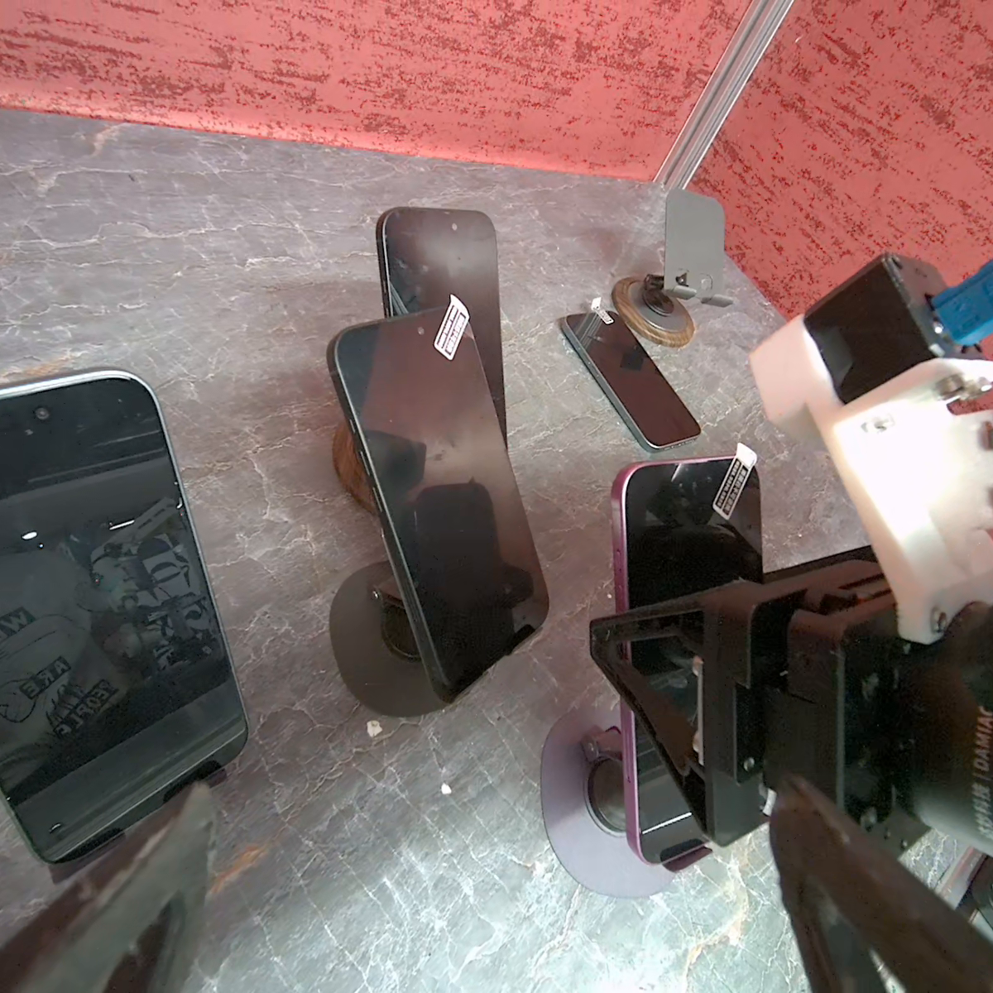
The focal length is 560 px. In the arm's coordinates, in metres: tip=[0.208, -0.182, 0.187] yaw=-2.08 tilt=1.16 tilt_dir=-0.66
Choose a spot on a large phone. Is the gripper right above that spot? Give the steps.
Large phone: pixel (11, 501)
Spot straight below the gripper: (337, 907)
Error right in the image: about -0.116 m
Error up in the image: about 0.074 m
Image right, in the arm's axes = (cos(yaw), sin(yaw)) = (cos(-2.08), sin(-2.08)) = (-0.487, -0.873)
Image up, in the arm's axes = (-sin(yaw), cos(yaw)) = (0.873, -0.487)
Move = error right * image right + error up * image up = -0.116 * (-0.487, -0.873) + 0.074 * (0.873, -0.487) = (0.121, 0.065) m
Goal = tip + move = (0.208, -0.182) + (0.121, 0.065) = (0.329, -0.117) m
Length of the move = sqrt(0.121^2 + 0.065^2) = 0.137 m
Lined up (within 0.02 m)? 0.137 >= 0.02, so no
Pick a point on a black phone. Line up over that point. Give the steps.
Black phone: pixel (414, 398)
Spot straight below the gripper: (337, 907)
Error right in the image: about -0.011 m, ignoring height (the point only appears right of the landing spot because of the viewpoint)
Error up in the image: about 0.154 m
Image right, in the arm's axes = (cos(yaw), sin(yaw)) = (cos(-2.08), sin(-2.08)) = (-0.487, -0.873)
Image up, in the arm's axes = (-sin(yaw), cos(yaw)) = (0.873, -0.487)
Move = error right * image right + error up * image up = -0.011 * (-0.487, -0.873) + 0.154 * (0.873, -0.487) = (0.140, -0.065) m
Goal = tip + move = (0.208, -0.182) + (0.140, -0.065) = (0.348, -0.247) m
Length of the move = sqrt(0.140^2 + (-0.065)^2) = 0.154 m
Lined up before the move (within 0.02 m)? 0.154 >= 0.02, so no
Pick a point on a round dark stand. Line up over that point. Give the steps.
Round dark stand: pixel (376, 659)
Spot straight below the gripper: (337, 907)
Error right in the image: about 0.004 m
Error up in the image: about 0.098 m
Image right, in the arm's axes = (cos(yaw), sin(yaw)) = (cos(-2.08), sin(-2.08)) = (-0.487, -0.873)
Image up, in the arm's axes = (-sin(yaw), cos(yaw)) = (0.873, -0.487)
Move = error right * image right + error up * image up = 0.004 * (-0.487, -0.873) + 0.098 * (0.873, -0.487) = (0.084, -0.051) m
Goal = tip + move = (0.208, -0.182) + (0.084, -0.051) = (0.292, -0.233) m
Length of the move = sqrt(0.084^2 + (-0.051)^2) = 0.098 m
Lined up before the move (within 0.02 m)? 0.098 >= 0.02, so no
